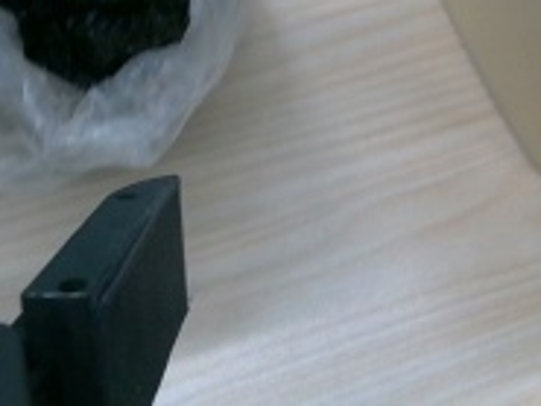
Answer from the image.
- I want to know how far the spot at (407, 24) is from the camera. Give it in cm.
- 28 centimeters.
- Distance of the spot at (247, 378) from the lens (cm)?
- 21 centimeters.
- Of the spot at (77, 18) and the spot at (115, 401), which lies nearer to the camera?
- The spot at (115, 401).
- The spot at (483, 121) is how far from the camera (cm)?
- 26 centimeters.
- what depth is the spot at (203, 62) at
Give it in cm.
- 17 centimeters.
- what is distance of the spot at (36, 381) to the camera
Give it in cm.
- 7 centimeters.
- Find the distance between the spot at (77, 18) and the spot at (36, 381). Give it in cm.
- 13 centimeters.
